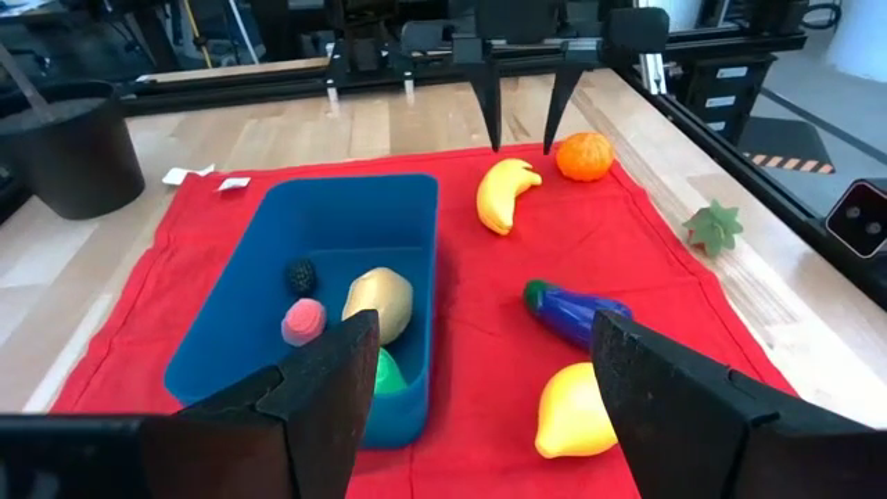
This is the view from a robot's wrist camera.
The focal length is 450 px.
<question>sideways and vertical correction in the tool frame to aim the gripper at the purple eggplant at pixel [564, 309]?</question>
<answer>right by 6.2 cm, down by 7.2 cm</answer>
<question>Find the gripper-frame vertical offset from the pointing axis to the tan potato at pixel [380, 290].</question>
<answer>down by 6.3 cm</answer>
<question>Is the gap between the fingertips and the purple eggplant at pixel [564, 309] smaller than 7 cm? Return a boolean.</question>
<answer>false</answer>
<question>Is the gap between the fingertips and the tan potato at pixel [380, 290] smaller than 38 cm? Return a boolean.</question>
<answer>true</answer>
